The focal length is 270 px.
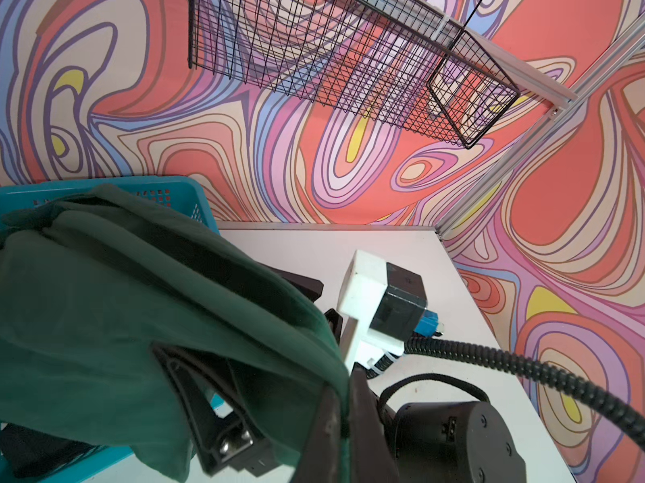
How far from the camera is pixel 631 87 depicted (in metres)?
0.508

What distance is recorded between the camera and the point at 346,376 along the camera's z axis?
87 millimetres

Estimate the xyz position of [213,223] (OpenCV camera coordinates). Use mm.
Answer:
(-182, -29, 467)

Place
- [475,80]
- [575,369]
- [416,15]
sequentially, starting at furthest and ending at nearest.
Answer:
1. [575,369]
2. [475,80]
3. [416,15]

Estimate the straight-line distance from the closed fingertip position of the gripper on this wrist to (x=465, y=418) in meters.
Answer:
0.113

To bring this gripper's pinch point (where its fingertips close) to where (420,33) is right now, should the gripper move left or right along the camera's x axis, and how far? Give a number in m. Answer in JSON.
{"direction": "right", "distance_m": 0.140}

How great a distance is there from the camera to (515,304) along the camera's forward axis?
714 mm

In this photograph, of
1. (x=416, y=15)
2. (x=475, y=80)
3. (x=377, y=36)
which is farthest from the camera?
(x=475, y=80)

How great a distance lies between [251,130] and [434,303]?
57.6 centimetres

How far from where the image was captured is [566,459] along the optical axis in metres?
0.616

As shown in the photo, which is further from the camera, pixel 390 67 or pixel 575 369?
pixel 575 369

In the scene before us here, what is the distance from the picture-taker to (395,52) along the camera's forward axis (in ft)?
1.448

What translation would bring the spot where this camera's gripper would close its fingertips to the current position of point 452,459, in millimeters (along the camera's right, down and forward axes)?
(69, 65, 55)

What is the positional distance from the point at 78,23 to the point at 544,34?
72.3 cm

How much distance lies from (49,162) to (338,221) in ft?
1.851

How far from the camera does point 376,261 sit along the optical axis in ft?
0.522

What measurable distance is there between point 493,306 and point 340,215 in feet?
1.698

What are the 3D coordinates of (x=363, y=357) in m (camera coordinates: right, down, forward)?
(0.025, 0.064, 0.160)

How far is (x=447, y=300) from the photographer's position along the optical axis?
0.717m

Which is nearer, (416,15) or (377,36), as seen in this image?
(416,15)

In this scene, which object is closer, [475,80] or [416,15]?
[416,15]

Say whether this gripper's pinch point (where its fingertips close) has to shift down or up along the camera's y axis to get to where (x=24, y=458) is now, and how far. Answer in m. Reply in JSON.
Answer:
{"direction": "down", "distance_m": 0.140}

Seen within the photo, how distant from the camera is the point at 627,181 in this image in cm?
51.4

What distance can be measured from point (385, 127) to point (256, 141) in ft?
0.857

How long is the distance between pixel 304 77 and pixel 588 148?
0.641 m

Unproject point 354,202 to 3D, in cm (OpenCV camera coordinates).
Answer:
(8.7, -9.7, 70.9)

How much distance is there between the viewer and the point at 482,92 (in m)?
0.531
